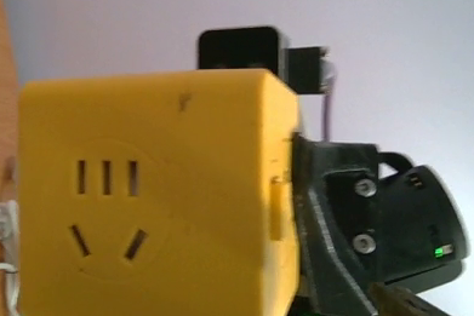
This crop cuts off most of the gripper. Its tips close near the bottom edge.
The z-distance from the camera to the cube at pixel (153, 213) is 0.099 m.
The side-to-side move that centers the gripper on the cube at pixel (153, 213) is 0.004 m to the left.
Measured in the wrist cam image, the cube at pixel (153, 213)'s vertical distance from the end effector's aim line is 0.016 m up.
